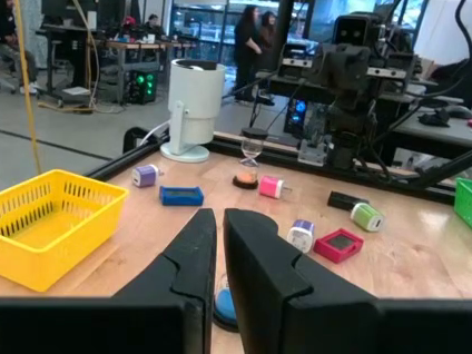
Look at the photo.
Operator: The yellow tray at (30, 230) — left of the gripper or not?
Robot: yes
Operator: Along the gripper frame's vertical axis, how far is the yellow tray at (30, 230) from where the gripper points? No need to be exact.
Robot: 17 cm down
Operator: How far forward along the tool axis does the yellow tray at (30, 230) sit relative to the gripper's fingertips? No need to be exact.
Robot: approximately 26 cm
